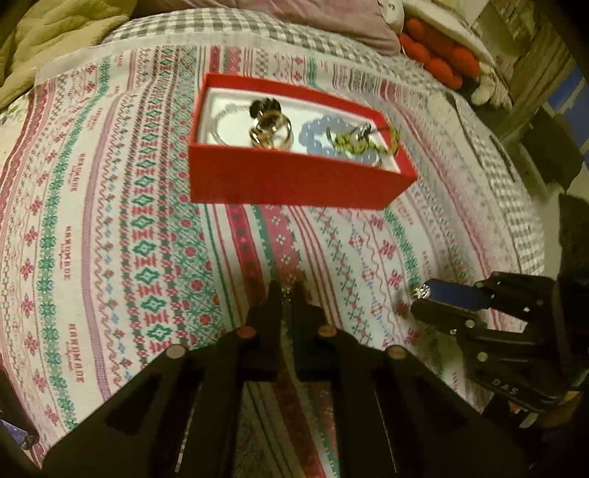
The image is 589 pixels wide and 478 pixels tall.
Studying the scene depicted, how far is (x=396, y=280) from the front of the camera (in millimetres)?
182

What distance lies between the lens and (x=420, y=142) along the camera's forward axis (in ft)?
1.018

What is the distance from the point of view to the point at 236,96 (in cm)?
16.3

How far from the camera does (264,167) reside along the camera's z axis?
0.134 metres

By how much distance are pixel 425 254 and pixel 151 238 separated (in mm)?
244

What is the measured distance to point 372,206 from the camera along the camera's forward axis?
0.202m

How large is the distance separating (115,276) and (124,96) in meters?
0.199

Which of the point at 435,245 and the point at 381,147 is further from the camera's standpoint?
the point at 435,245

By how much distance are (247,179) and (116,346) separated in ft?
0.456

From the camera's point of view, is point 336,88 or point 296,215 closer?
point 296,215

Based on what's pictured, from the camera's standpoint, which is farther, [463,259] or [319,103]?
[463,259]

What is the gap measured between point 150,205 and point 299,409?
0.171 metres

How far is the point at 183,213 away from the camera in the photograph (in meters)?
0.147

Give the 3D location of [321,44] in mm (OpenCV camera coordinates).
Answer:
(69, -353, 315)

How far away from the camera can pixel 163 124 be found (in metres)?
0.173

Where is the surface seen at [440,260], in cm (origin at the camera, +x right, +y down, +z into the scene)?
(17.3, 3.2, 20.7)

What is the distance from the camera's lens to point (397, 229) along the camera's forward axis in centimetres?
20.5

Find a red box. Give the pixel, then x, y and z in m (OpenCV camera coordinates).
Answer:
(288, 183), at (0.002, -0.033, 0.153)
